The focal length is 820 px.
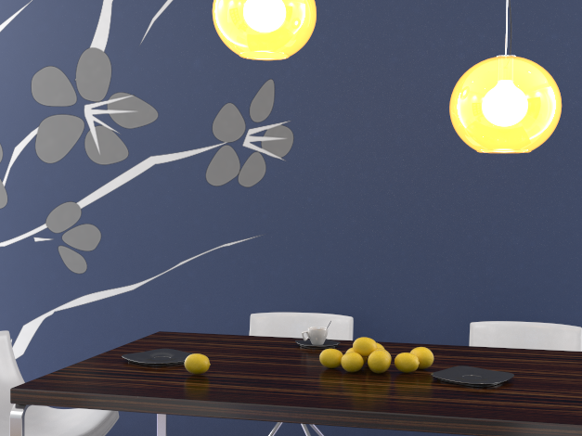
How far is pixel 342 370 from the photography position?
2.77 metres

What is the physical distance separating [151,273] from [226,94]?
1076 mm

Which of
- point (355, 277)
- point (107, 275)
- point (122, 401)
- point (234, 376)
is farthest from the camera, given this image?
point (107, 275)

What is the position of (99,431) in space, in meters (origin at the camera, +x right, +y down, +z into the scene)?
(-0.74, 0.82, 3.19)

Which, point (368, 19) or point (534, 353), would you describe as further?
point (368, 19)

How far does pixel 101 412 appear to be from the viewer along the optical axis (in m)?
3.30

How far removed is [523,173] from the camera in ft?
13.5

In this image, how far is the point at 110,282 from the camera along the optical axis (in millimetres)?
4683

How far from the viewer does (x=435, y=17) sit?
4.22m

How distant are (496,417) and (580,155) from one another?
2.26 m

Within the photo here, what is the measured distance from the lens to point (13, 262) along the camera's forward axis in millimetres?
4829

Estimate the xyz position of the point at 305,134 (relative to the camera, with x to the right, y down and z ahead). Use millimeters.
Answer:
(80, -443, 4399)

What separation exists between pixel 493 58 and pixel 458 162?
5.32 feet

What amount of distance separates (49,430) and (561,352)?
199 centimetres

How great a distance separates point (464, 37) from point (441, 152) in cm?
60

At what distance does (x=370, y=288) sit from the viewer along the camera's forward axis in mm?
4327

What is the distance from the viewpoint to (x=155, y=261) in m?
4.62

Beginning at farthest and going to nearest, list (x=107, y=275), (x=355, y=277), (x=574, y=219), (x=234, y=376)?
(x=107, y=275) → (x=355, y=277) → (x=574, y=219) → (x=234, y=376)

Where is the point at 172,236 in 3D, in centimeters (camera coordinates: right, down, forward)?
(-66, 10, 459)

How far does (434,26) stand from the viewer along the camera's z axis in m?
4.23

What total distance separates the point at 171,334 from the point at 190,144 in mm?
1385

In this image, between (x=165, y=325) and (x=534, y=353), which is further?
(x=165, y=325)
